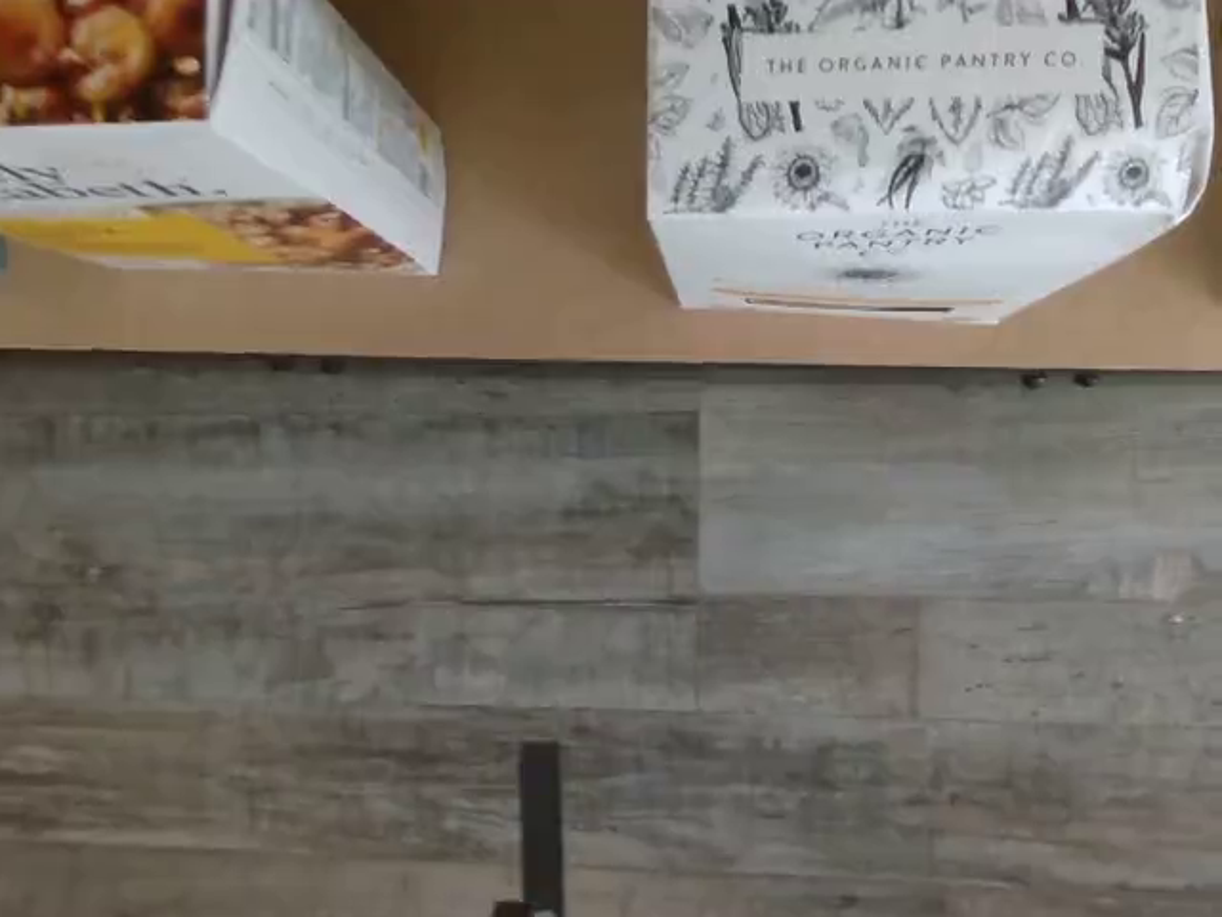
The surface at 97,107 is 20.0 cm above the tabletop.
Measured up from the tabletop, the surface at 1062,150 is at 18.5 cm.
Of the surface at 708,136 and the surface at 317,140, the surface at 708,136 is higher.
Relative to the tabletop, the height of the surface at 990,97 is 18.7 cm.
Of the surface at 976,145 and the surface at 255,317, the surface at 976,145 is higher.
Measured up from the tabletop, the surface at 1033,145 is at 18.6 cm.
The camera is 44.7 cm above the tabletop.
